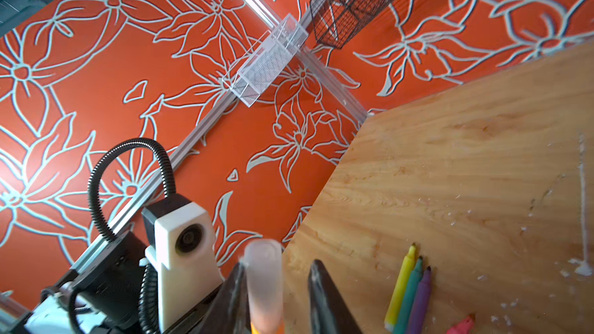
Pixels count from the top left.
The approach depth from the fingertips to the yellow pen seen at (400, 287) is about 14.0 centimeters.
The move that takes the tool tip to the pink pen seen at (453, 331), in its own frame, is 19.6 centimeters to the right, 20.0 centimeters down and 7.1 centimeters forward.
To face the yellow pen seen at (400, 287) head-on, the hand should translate 17.9 centimeters to the right and 23.4 centimeters down.
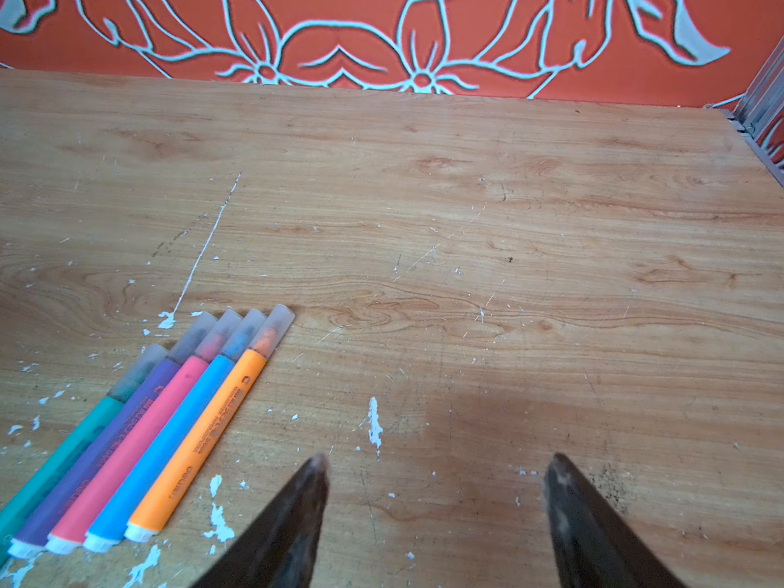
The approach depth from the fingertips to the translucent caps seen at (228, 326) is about 13.2 centimeters.
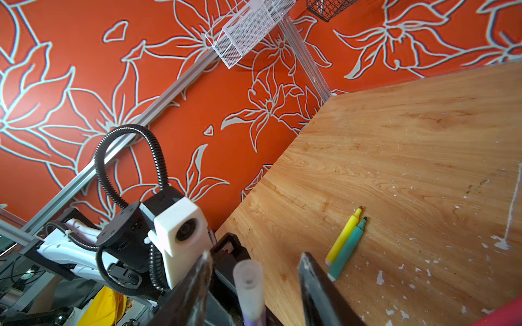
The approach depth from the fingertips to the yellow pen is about 17.3 centimeters.
